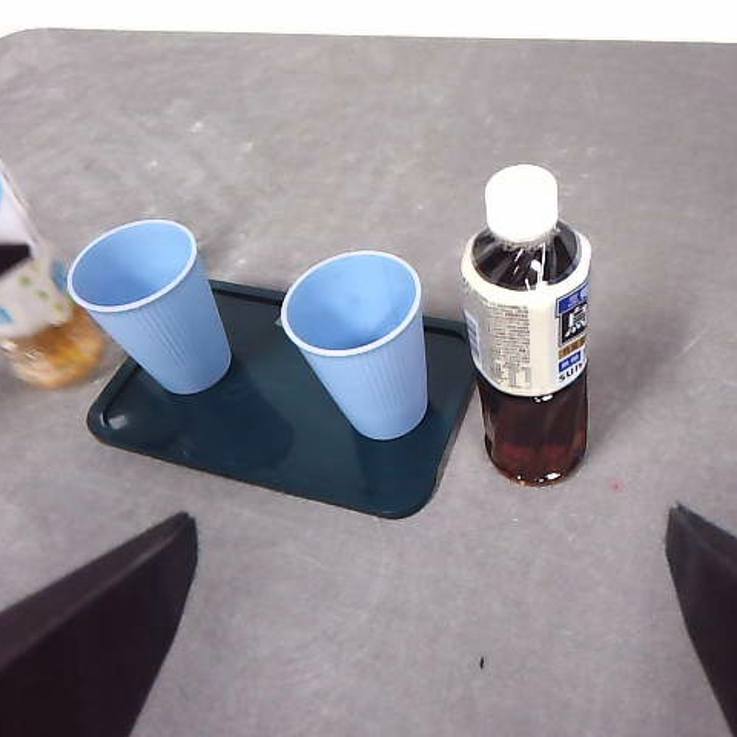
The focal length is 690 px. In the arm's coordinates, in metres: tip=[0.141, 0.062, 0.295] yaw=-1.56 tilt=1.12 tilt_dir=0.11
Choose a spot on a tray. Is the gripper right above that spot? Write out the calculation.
Tray: at (297, 446)
Where the gripper would land: below the image
Gap right in the image ≈ -0.141 m
Gap up in the image ≈ 0.214 m
Image right, in the arm's axes = (cos(yaw), sin(yaw)) = (cos(-1.56), sin(-1.56)) = (0.011, -1.000)
Image up, in the arm's axes = (-sin(yaw), cos(yaw)) = (1.000, 0.011)
Move = gap right · image right + gap up · image up = -0.141 · (0.011, -1.000) + 0.214 · (1.000, 0.011) = (0.212, 0.143) m
New position = tip + move = (0.141, 0.062) + (0.212, 0.143) = (0.353, 0.205) m
Distance to move = √(0.212² + 0.143²) = 0.256 m
Lined up (within 0.02 m)? 0.256 ≥ 0.02, so no
